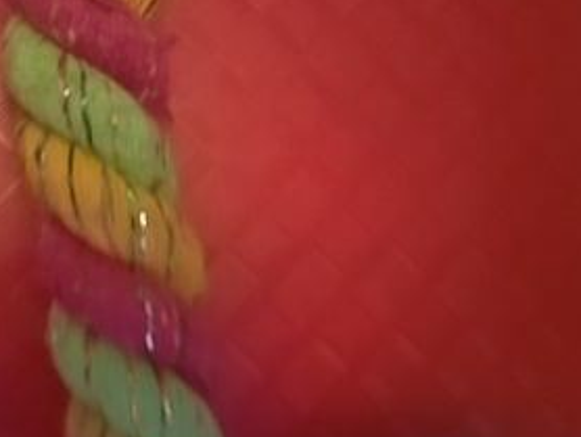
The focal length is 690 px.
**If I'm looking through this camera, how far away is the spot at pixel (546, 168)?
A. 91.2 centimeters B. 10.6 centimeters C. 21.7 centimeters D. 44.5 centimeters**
B. 10.6 centimeters

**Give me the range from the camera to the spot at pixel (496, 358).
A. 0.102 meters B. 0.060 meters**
A. 0.102 meters

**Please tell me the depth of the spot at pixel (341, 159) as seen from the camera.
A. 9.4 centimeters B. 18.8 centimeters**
A. 9.4 centimeters

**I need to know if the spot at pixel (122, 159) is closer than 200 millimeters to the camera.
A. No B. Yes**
B. Yes

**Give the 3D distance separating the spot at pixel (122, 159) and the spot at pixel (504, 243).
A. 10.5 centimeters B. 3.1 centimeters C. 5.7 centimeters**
C. 5.7 centimeters

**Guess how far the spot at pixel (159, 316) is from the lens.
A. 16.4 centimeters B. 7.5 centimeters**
B. 7.5 centimeters

